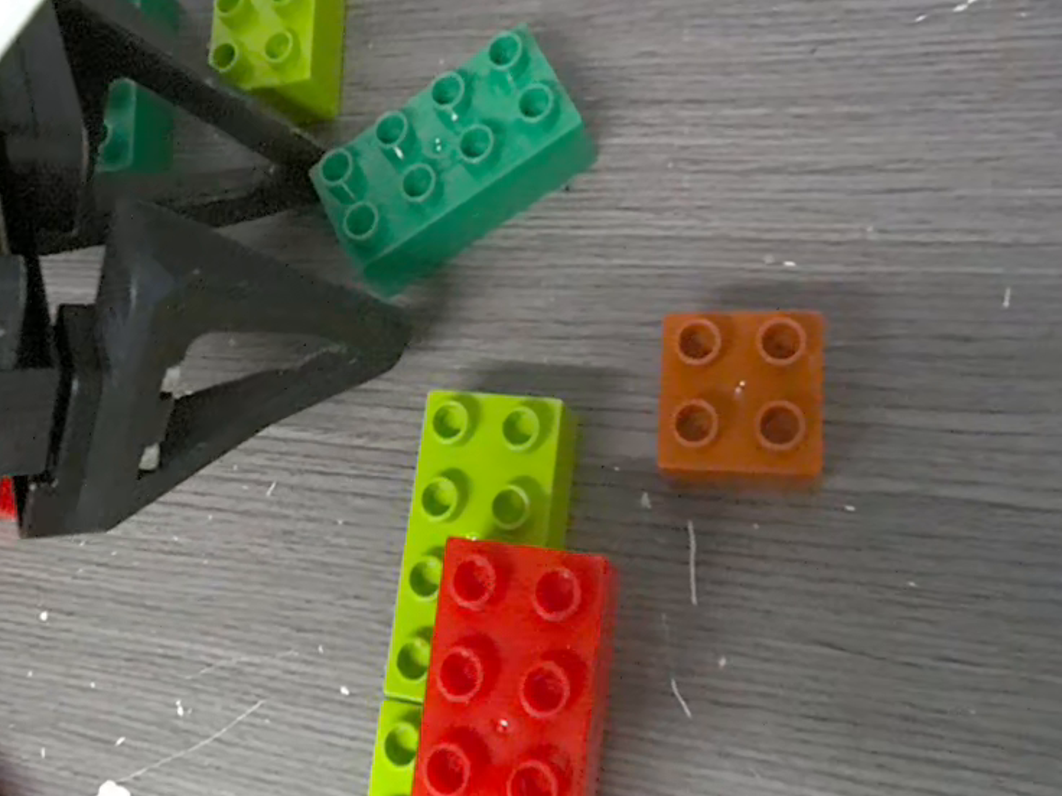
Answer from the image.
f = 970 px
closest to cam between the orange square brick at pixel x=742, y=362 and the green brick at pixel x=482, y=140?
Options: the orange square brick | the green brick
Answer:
the orange square brick
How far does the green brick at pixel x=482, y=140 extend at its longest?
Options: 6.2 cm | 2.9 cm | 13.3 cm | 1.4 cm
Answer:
6.2 cm
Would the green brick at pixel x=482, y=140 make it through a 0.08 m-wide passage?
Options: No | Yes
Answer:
Yes
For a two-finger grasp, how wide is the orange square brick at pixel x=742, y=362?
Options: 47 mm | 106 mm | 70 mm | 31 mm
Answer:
31 mm
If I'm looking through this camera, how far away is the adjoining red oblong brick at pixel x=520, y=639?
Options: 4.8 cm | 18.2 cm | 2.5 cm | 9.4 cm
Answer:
18.2 cm
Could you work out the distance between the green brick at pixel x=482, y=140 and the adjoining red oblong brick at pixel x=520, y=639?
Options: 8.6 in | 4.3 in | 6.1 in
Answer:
4.3 in
